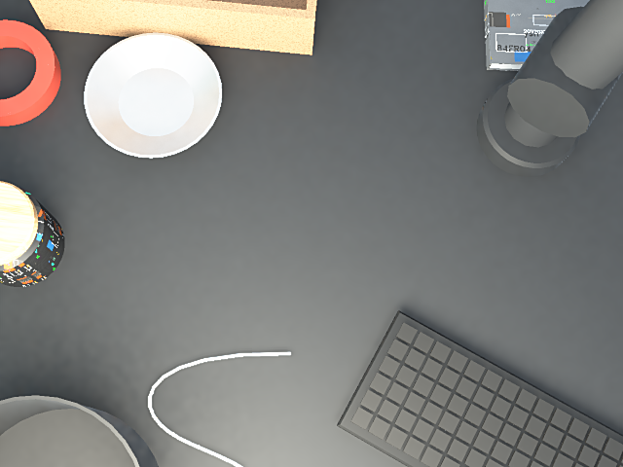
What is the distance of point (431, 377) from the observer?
750 mm

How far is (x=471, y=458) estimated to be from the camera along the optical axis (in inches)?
28.79

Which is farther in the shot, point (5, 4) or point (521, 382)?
point (5, 4)

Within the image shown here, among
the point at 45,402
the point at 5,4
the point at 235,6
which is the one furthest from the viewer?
the point at 5,4

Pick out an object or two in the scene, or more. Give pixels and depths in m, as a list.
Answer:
- plate (153, 94): 0.833 m

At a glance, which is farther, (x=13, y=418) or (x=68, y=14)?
(x=68, y=14)

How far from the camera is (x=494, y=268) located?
800mm

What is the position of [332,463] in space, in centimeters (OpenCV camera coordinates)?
(2.0, 22.4, 74.1)

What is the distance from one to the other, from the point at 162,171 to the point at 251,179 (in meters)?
0.096

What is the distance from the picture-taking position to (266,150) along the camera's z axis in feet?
2.708

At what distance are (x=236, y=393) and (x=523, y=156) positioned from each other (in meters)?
0.384

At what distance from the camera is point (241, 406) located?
2.468 feet

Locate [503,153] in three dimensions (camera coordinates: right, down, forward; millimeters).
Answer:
(202, -84, 799)

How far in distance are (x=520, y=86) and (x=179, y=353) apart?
1.368ft

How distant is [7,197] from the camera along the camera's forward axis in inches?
27.50

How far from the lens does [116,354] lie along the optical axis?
0.761m

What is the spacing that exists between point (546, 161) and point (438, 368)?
0.246m

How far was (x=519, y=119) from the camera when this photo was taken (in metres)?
0.771
